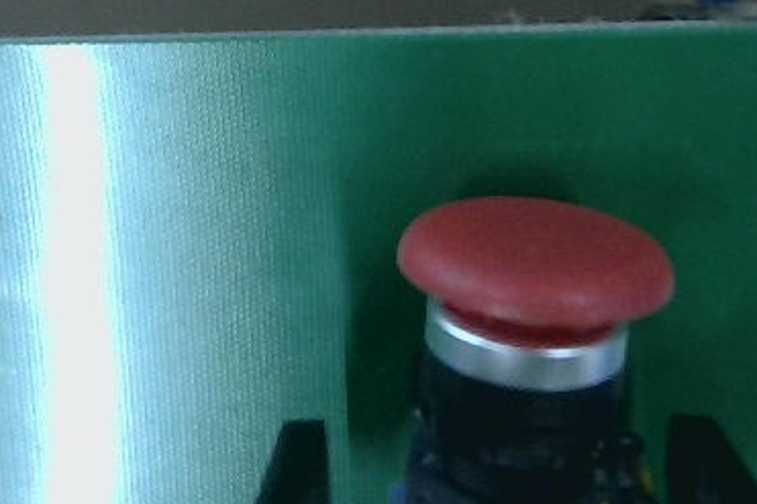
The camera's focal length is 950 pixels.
Along its longest axis, the red button measures 1.6 inches.
